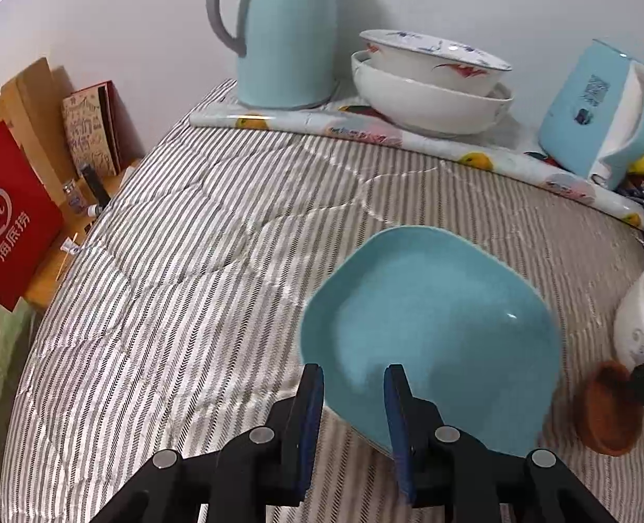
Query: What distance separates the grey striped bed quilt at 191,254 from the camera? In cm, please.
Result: About 24.0 cm.
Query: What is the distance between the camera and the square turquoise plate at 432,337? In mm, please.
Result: About 183 mm.
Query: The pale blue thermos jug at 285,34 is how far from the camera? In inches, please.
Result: About 11.5 in.
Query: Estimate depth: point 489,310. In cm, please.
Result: About 18.4 cm.
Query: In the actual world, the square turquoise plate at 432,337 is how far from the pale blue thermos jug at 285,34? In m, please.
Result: About 0.338 m.
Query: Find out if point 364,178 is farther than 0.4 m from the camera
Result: No.
